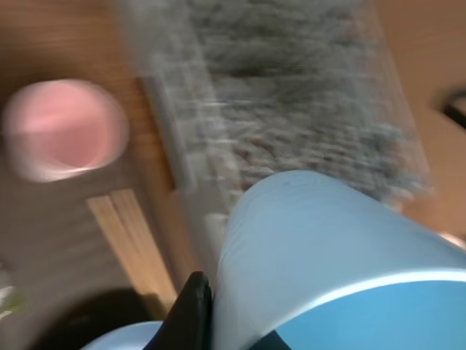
How wide should I open the fingers to get around the pink cup at (62,130), in m? Return JSON.
Answer: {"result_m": 0.078}
Which one is farther, camera-wise: the blue cup at (341,254) or the pink cup at (62,130)? Return JSON.
Answer: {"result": "pink cup"}
How long is the pink cup at (62,130), in m? Return JSON.
Answer: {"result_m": 0.128}
